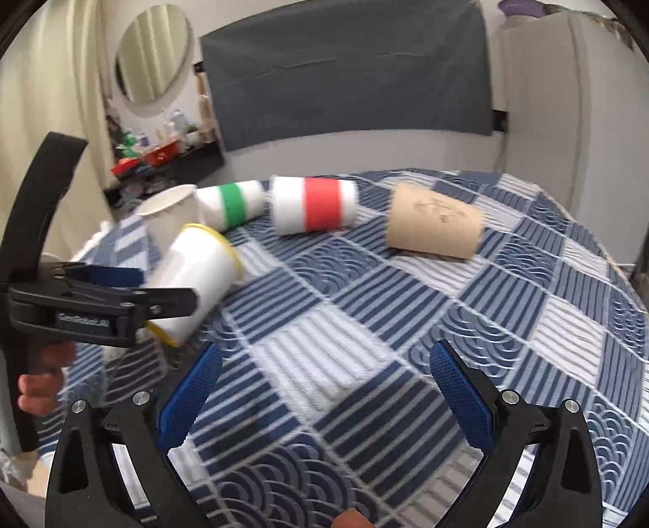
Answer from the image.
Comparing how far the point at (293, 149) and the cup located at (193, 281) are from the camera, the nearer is the cup located at (193, 281).
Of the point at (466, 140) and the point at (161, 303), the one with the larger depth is the point at (466, 140).
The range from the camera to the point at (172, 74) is 0.821 meters.
